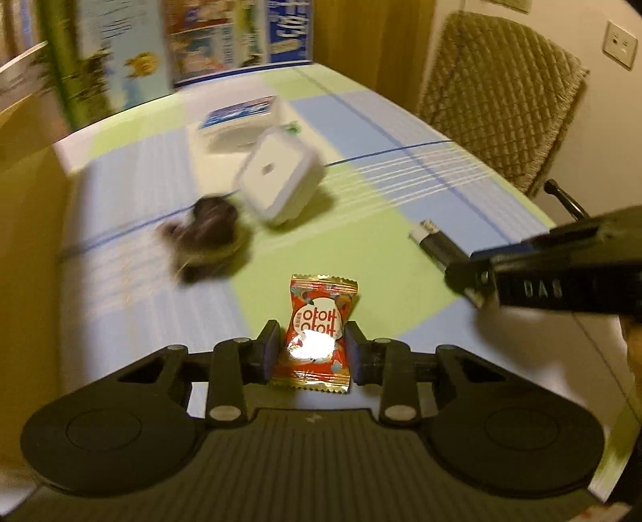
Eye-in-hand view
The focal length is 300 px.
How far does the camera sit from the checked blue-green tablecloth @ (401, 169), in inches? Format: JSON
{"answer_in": 11.3}
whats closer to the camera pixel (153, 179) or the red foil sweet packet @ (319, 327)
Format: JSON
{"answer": "red foil sweet packet @ (319, 327)"}
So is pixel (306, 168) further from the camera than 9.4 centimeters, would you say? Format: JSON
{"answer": true}
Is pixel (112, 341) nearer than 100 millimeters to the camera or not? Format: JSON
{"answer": false}
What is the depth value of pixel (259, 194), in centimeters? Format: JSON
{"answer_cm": 21.6}
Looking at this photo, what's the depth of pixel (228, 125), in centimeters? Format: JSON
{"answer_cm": 27.2}
